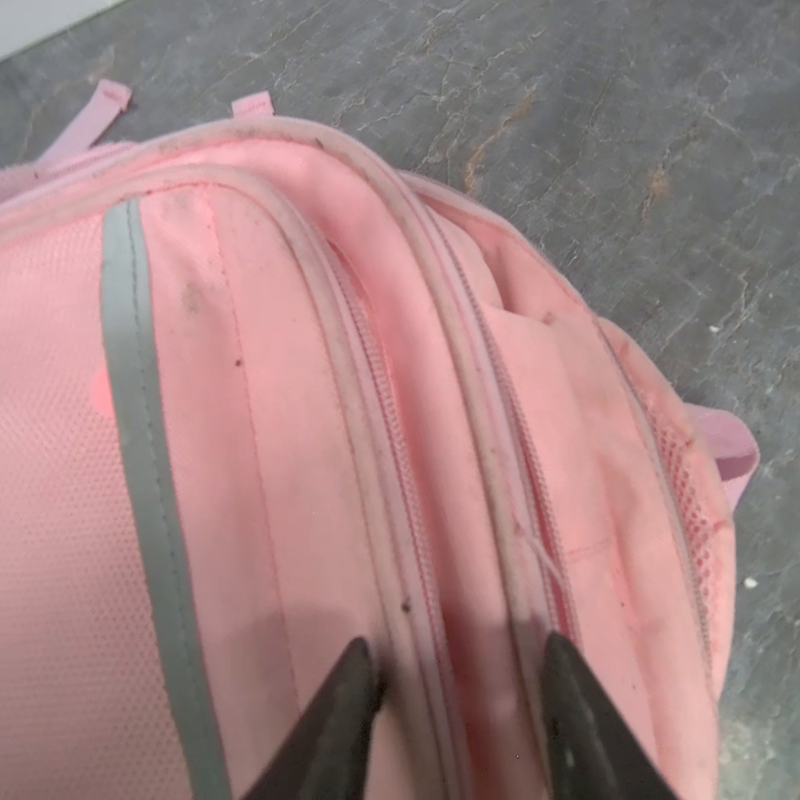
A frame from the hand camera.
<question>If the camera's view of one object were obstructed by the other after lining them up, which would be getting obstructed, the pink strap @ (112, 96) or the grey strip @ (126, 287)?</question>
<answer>the pink strap</answer>
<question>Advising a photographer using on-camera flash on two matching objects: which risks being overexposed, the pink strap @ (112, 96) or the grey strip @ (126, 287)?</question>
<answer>the grey strip</answer>
